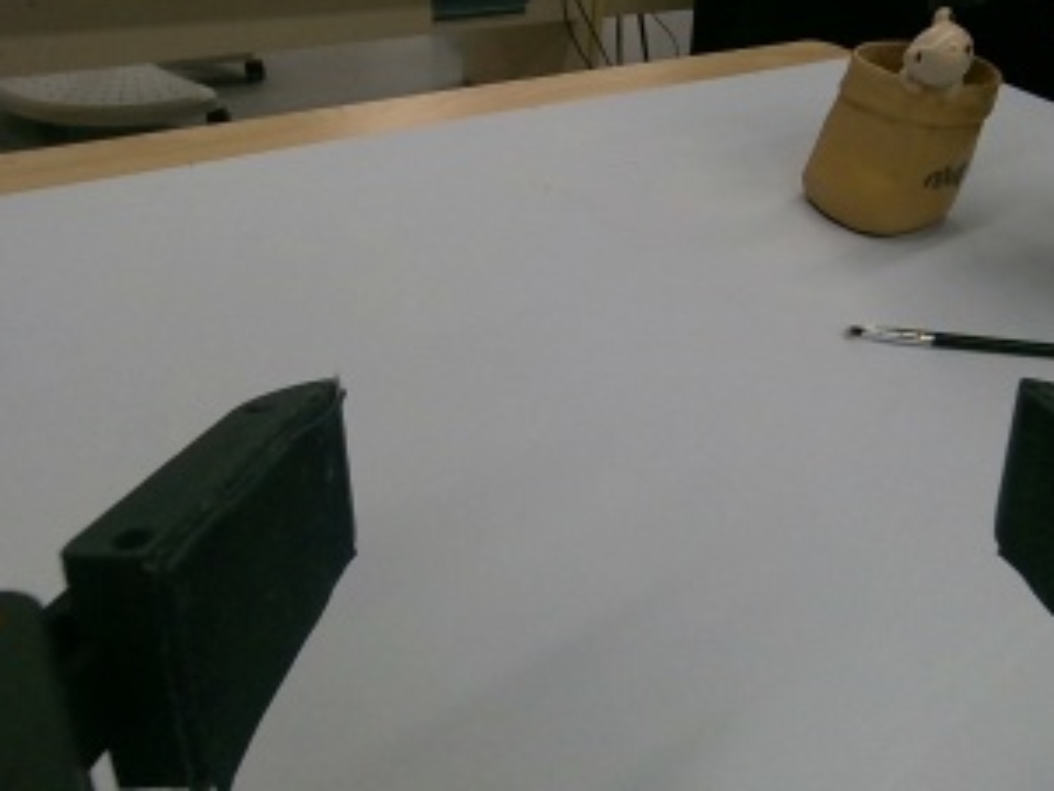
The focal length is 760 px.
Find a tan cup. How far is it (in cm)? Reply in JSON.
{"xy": [898, 141], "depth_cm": 36.0}
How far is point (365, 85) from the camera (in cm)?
207.3
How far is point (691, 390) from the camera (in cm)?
28.5
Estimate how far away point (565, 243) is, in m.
0.358
